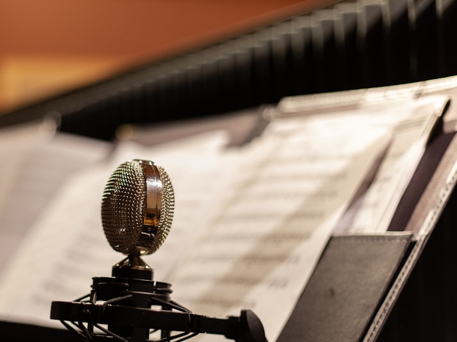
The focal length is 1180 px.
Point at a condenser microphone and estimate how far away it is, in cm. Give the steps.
Position in the image: (137, 210)
Edge pixels: (130, 268), (142, 160)
Size in the image = √((142 - 130)² + (268 - 160)²) = 109 px
True size ≈ 8.5 cm
Distance from the camera = focal length × true size / size in the image = 1180 × 8.5 / 109 = 92.0 cm
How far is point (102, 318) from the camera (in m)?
0.895
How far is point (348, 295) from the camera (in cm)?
104.6
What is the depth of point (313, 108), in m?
1.276
